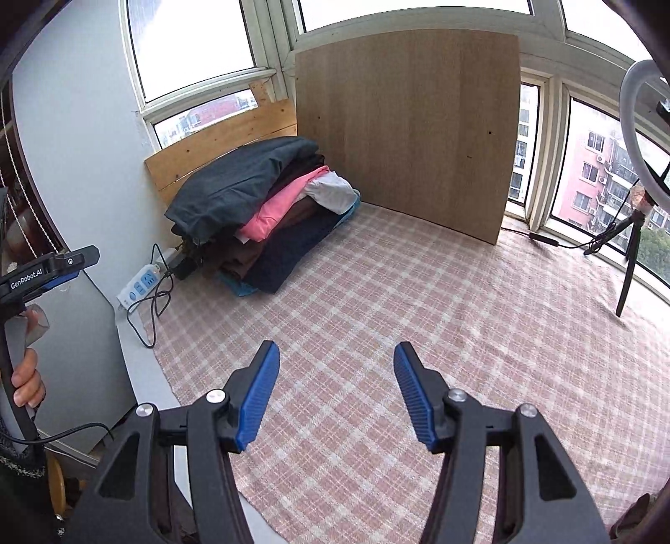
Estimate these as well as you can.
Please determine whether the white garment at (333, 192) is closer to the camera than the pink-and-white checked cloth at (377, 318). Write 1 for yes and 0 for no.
0
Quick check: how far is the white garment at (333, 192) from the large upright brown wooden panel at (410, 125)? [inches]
8.2 inches
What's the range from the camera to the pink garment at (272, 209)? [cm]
42.0 centimeters
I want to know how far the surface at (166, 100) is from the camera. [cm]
41.5 centimeters
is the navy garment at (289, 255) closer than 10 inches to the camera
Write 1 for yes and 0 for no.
0
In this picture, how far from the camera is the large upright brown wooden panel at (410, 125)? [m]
0.421 meters
